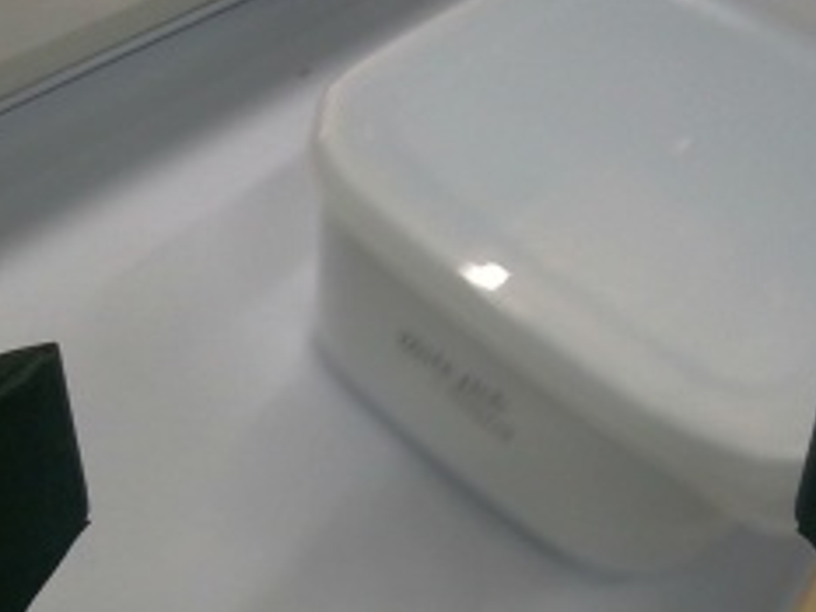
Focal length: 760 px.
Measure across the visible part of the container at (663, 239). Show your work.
True size ≈ 12.7 cm
Edge pixels: (477, 490), (751, 18)
Apparent size = √((751 − 477)² + (490 − 18)²) = 546 px
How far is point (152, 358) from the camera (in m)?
0.180
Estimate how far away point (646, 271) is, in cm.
13.0
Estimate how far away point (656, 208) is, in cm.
13.8
